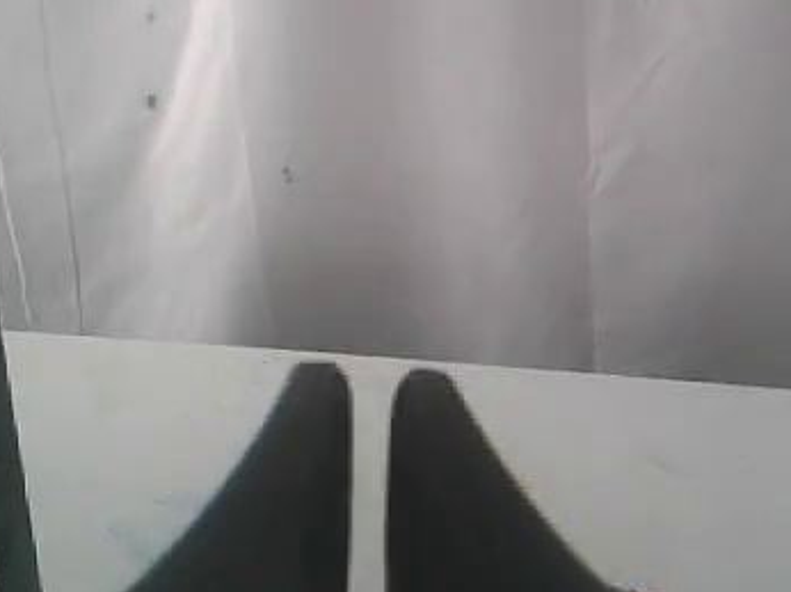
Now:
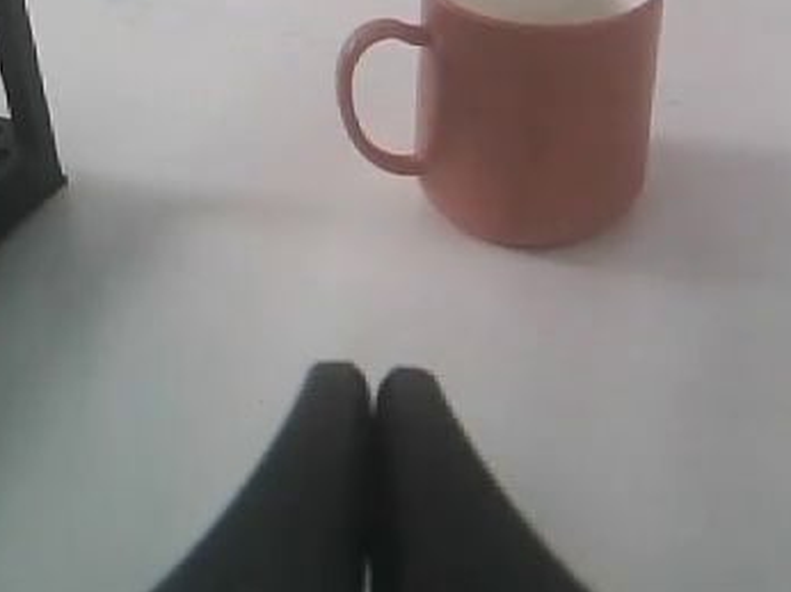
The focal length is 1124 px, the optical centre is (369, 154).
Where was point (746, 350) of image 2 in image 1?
out of view
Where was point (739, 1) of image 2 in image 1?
out of view
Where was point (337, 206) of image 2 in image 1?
out of view
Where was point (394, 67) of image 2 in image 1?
out of view
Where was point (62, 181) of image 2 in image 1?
out of view
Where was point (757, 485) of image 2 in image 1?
out of view
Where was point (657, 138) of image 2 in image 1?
out of view
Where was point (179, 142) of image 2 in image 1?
out of view
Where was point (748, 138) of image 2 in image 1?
out of view
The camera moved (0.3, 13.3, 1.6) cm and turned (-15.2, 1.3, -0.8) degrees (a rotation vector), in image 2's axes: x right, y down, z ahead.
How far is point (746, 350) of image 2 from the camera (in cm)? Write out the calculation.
In image 1: out of view, so can't triangulate
Depth ≈ 35.6 cm
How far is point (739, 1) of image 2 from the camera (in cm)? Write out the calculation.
In image 1: out of view, so can't triangulate
Depth ≈ 57.0 cm
